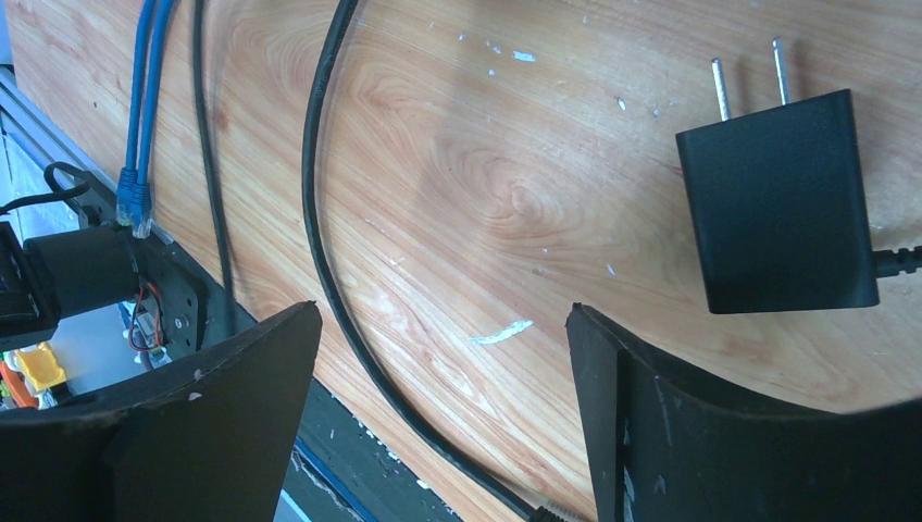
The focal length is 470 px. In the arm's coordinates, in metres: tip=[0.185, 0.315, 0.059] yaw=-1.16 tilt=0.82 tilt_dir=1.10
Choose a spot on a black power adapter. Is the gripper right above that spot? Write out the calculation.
Black power adapter: pixel (777, 202)
Spot straight below the gripper: (508, 277)
Offset right in the picture ~ 0.085 m
Offset up in the picture ~ 0.039 m
Picture right, in the arm's axes = (cos(yaw), sin(yaw)) = (cos(-1.16), sin(-1.16)) = (0.399, -0.917)
Picture up, in the arm's axes = (-sin(yaw), cos(yaw)) = (0.917, 0.399)
Move = offset right * picture right + offset up * picture up = 0.085 * (0.399, -0.917) + 0.039 * (0.917, 0.399) = (0.070, -0.062) m
Goal = tip + move = (0.185, 0.315) + (0.070, -0.062) = (0.255, 0.253) m
Length of the move = sqrt(0.070**2 + (-0.062)**2) = 0.094 m
Lined up (within 0.02 m)? 0.094 >= 0.02, so no
